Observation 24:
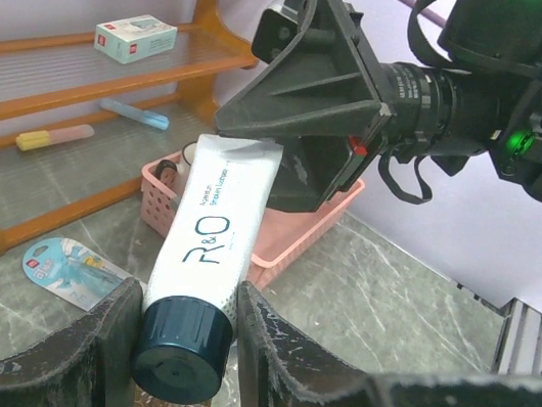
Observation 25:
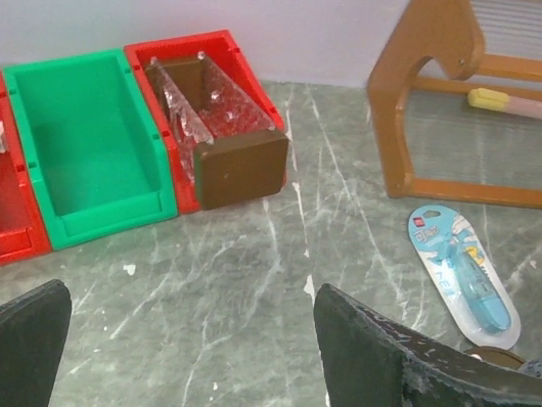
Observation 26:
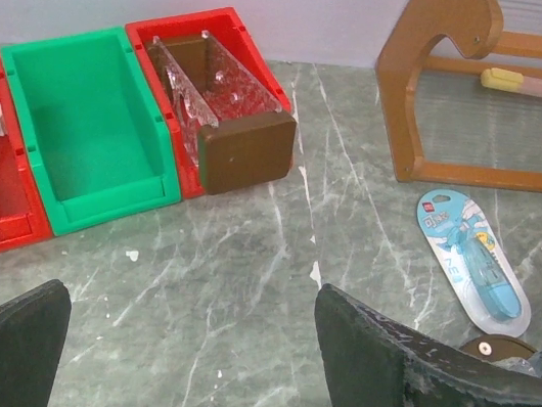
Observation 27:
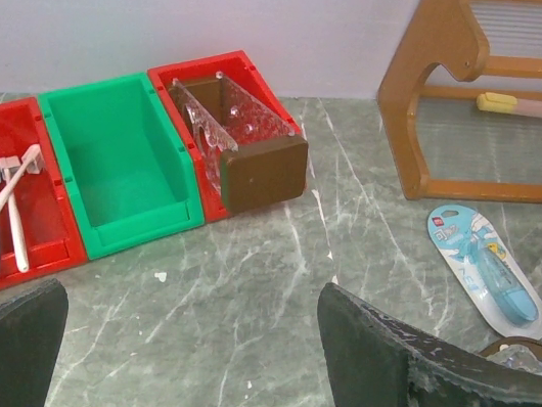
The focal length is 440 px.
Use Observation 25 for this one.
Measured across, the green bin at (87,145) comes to 11.8 cm.
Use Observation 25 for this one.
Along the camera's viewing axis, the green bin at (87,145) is 48.7 cm out.
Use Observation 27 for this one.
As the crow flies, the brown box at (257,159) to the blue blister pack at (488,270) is 28.2 cm.
